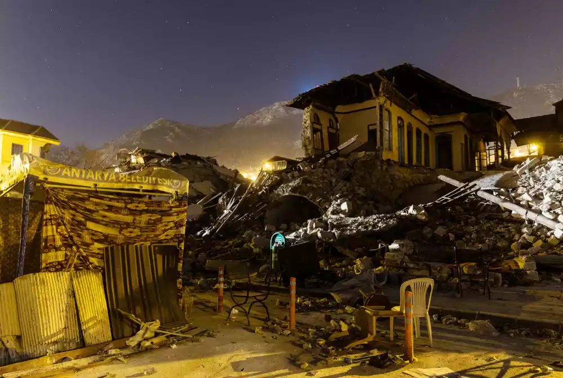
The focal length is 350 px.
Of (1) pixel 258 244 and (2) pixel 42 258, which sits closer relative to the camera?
(2) pixel 42 258

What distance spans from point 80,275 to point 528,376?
6950mm

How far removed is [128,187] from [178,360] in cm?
335

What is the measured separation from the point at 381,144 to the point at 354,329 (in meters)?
16.1

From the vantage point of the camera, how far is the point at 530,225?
14211 mm

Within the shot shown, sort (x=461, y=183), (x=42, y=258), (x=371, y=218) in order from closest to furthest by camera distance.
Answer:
(x=42, y=258)
(x=371, y=218)
(x=461, y=183)

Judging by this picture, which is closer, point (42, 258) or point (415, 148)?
point (42, 258)

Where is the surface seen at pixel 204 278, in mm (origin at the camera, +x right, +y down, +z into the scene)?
(-2906, 3374, 13180)

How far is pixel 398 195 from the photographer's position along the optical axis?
20.0 m

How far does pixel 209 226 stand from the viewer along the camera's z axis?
2127 cm

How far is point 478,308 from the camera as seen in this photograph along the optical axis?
7941mm

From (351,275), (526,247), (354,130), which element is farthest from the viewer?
(354,130)

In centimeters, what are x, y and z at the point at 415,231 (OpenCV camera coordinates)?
(591, 187, 1534)

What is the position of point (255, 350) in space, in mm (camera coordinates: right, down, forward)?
(-421, 2663, 5734)

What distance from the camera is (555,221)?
1341cm

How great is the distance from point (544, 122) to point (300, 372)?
4256 centimetres

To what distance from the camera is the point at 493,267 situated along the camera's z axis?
10.8 metres

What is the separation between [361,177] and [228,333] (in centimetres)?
1438

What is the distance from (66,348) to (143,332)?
1131mm

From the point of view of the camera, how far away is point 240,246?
57.2 feet

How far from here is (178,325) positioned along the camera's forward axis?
6.71 metres

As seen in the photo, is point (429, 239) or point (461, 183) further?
point (461, 183)

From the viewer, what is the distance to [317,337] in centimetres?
634
